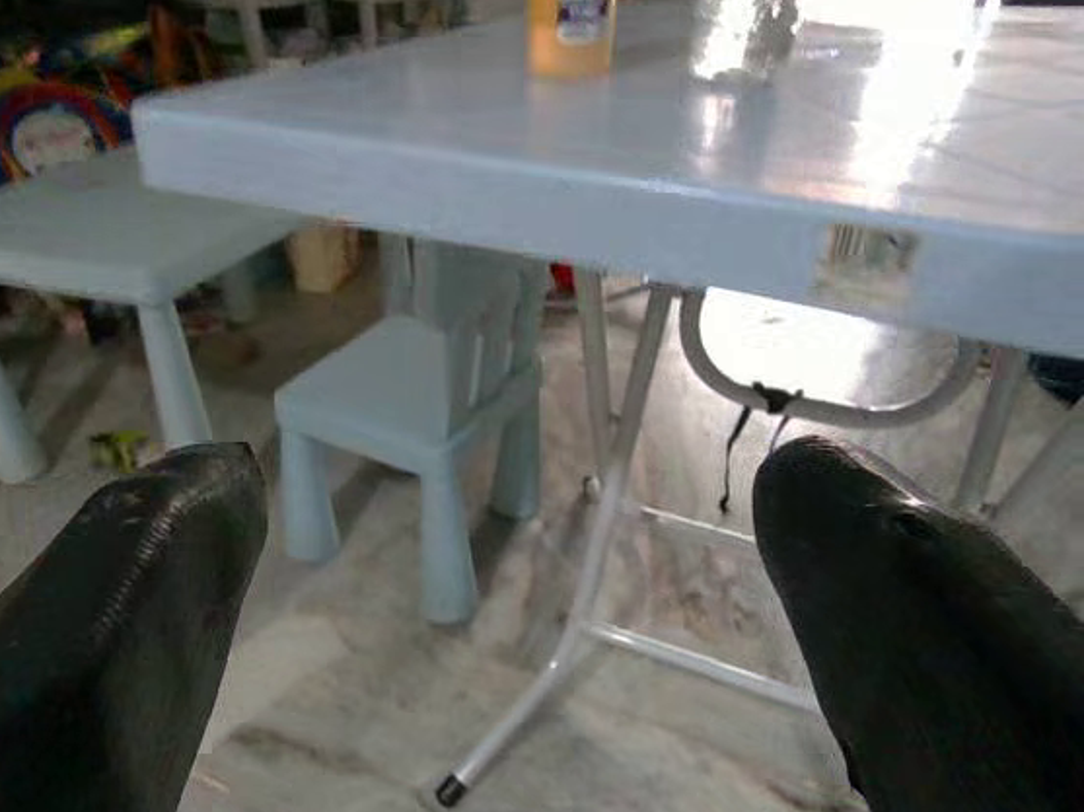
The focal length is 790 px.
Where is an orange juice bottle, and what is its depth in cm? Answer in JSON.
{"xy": [571, 8], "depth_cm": 46.5}
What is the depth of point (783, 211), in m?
0.290
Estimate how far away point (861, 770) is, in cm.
8.2
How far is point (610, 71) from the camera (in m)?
0.518
